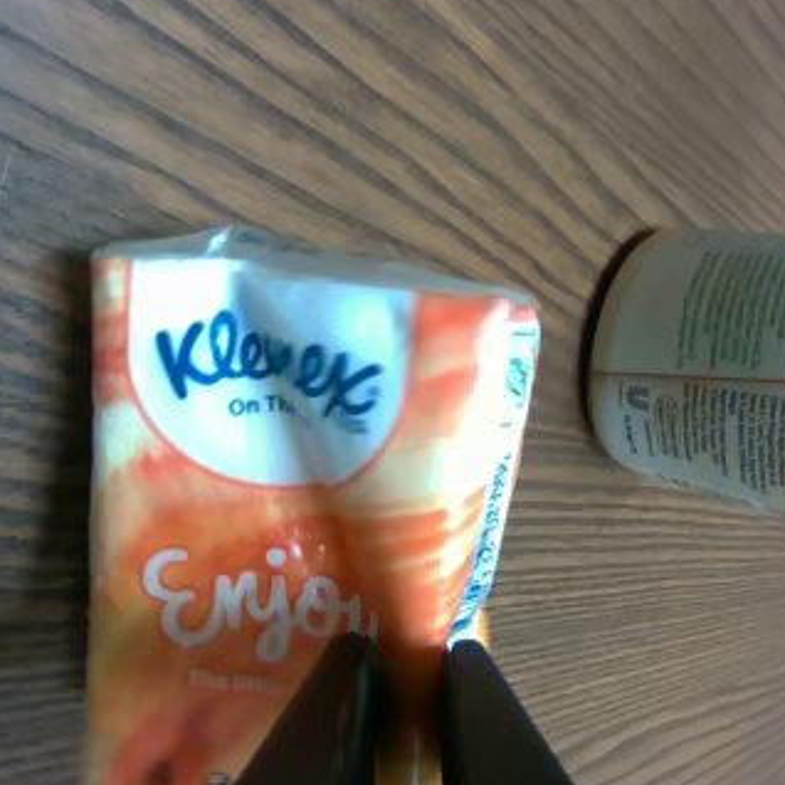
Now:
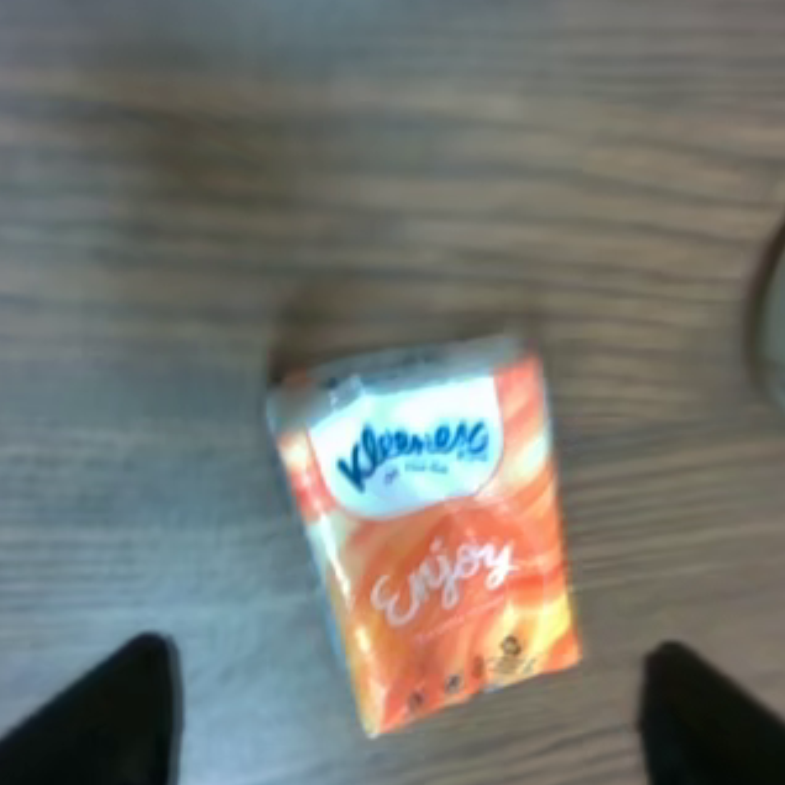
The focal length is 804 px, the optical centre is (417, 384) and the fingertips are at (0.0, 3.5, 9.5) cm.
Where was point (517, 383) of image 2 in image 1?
[453, 328]
